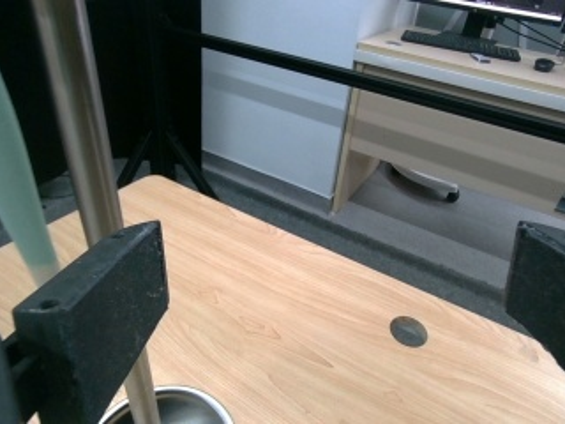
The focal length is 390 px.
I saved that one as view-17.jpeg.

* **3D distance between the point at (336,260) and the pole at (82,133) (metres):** 0.48
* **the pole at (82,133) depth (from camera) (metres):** 0.16
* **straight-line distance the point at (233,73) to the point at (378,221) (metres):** 0.92
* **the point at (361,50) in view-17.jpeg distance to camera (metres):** 1.32
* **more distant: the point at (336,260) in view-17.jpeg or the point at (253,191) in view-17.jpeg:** point at (253,191) in view-17.jpeg
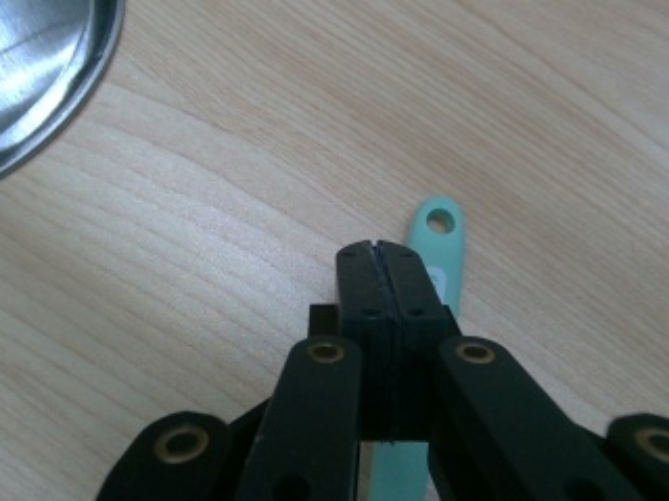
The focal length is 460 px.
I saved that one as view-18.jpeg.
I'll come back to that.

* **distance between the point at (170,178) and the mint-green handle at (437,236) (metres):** 0.08
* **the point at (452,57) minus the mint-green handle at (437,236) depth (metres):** 0.02
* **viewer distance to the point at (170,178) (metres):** 0.13
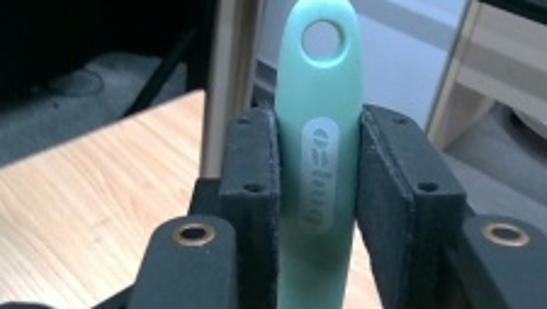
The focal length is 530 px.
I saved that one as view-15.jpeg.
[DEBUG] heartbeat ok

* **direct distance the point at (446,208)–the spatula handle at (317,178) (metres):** 0.03
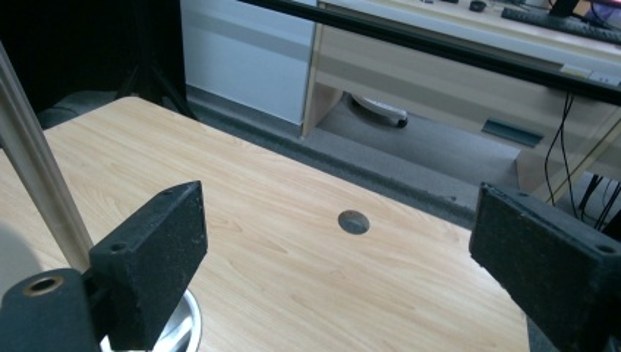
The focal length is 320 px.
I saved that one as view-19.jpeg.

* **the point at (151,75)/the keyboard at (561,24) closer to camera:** keyboard at (561,24)
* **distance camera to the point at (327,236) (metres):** 0.46
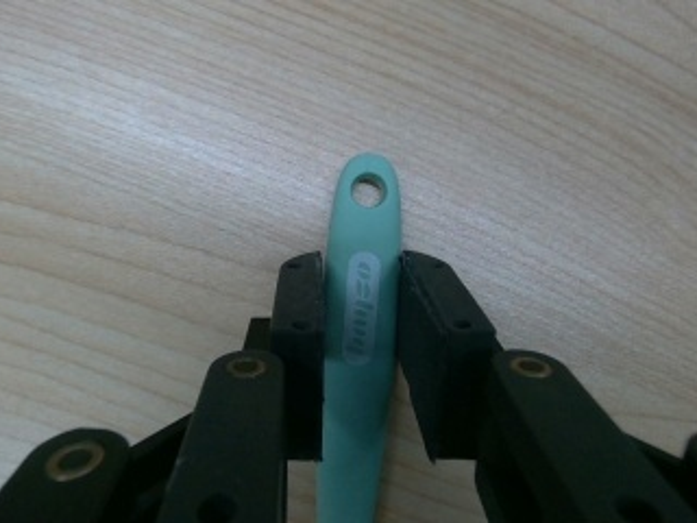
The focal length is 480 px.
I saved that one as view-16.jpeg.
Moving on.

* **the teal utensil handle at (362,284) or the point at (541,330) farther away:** point at (541,330)
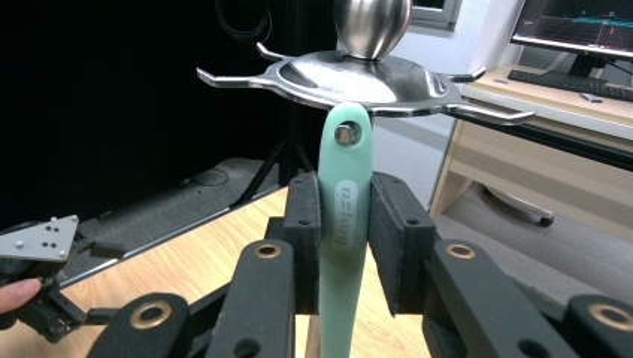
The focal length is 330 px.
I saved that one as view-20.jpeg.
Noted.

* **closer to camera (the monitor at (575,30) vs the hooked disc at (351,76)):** hooked disc
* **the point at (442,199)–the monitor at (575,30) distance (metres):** 0.89
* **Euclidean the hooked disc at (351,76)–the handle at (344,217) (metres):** 0.05
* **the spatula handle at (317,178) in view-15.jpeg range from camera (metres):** 0.11
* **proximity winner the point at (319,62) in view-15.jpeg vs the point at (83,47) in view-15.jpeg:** point at (319,62) in view-15.jpeg
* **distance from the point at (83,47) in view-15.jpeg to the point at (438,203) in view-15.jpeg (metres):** 1.91
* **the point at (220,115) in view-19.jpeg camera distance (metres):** 1.80
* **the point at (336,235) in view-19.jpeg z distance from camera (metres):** 0.47
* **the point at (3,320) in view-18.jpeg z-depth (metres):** 0.12
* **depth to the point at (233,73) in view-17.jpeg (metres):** 1.68
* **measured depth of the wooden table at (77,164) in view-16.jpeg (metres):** 0.11
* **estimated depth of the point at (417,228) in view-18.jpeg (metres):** 0.13
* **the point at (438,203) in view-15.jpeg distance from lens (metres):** 0.07
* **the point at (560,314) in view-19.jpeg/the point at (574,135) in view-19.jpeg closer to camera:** point at (560,314) in view-19.jpeg
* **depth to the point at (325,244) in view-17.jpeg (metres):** 1.59
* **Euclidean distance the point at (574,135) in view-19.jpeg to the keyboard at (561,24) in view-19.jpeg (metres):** 0.43
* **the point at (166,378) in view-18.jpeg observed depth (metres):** 0.12
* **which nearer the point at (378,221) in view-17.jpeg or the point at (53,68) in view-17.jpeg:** point at (53,68) in view-17.jpeg
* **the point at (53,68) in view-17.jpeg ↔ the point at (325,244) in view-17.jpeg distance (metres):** 1.48
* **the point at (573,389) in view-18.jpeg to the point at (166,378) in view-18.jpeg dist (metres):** 0.11
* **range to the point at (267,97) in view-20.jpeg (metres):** 1.92
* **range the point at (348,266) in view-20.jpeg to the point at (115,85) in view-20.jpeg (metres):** 1.48
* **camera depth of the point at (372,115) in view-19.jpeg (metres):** 2.05
